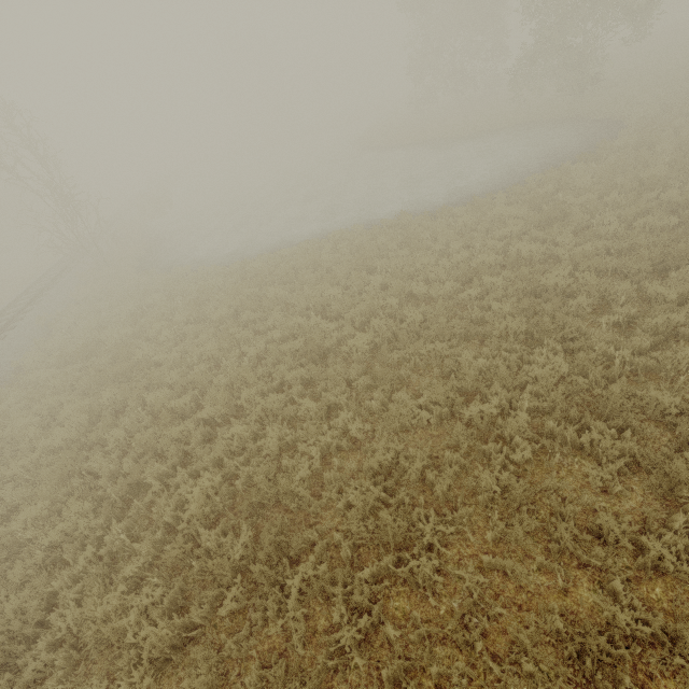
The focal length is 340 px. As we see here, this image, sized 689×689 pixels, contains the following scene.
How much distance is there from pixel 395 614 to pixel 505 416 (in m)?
3.42

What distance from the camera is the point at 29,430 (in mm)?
8750

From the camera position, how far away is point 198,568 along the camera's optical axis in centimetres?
529

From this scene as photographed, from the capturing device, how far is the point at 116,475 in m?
7.54

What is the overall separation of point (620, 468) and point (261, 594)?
5.40 metres

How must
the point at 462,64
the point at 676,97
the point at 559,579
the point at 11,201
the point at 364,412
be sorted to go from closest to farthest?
the point at 559,579 < the point at 364,412 < the point at 676,97 < the point at 462,64 < the point at 11,201

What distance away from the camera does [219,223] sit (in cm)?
2505

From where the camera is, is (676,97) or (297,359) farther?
(676,97)

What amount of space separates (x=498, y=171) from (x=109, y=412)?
62.0 ft

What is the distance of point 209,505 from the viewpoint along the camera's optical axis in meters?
6.05

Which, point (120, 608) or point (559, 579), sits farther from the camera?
point (120, 608)

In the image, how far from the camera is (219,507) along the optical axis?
608 cm

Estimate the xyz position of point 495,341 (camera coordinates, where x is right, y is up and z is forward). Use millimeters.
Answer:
(3178, 57, 7238)

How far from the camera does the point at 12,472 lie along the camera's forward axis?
7.74m

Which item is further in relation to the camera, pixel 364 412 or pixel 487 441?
pixel 364 412

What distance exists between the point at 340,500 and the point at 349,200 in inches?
724

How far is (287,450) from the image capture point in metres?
6.84

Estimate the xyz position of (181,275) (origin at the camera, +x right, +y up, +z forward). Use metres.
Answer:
(-8.08, 3.44, 17.06)

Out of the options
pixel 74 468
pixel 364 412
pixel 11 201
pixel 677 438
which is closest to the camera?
pixel 677 438

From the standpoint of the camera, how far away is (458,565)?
455 cm
